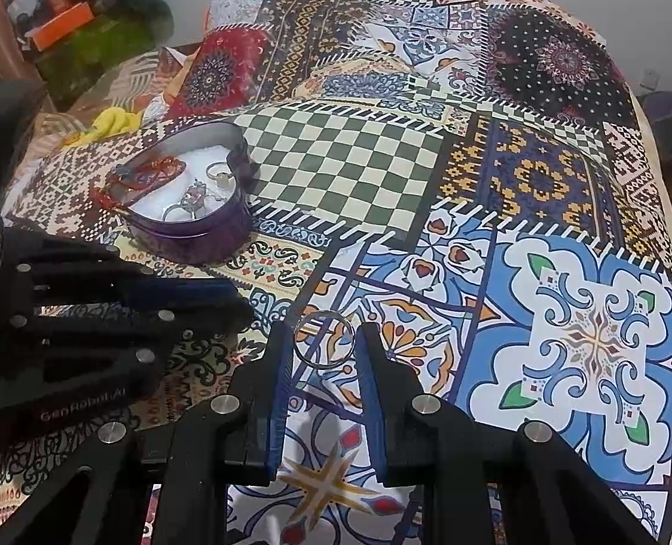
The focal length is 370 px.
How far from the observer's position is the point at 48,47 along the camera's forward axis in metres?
0.96

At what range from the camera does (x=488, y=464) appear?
2.59 inches

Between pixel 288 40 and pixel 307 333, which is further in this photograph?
pixel 288 40

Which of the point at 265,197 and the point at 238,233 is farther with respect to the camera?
the point at 265,197

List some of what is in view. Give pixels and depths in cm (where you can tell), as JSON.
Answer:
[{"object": "purple heart-shaped tin", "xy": [205, 237], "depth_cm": 19.1}, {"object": "patchwork bedspread", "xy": [540, 184], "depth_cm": 22.0}, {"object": "large silver ring", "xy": [324, 339]}]

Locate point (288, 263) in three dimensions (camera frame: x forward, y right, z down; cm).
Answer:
(19.8, -2.6, -0.5)

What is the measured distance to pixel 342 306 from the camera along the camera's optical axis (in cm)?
17.7

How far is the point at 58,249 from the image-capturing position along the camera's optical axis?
145mm

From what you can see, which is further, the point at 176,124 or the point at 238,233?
the point at 176,124

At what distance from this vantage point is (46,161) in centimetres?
31.8

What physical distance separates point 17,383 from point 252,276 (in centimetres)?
13.4

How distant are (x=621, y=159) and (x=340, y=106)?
366 millimetres

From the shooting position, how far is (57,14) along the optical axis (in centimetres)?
88.0

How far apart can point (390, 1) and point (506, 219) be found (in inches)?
23.61

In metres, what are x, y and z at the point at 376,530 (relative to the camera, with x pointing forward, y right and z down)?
(0.103, 0.015, 0.088)

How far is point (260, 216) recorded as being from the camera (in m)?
0.22

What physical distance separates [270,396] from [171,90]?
672mm

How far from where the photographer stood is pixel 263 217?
0.726ft
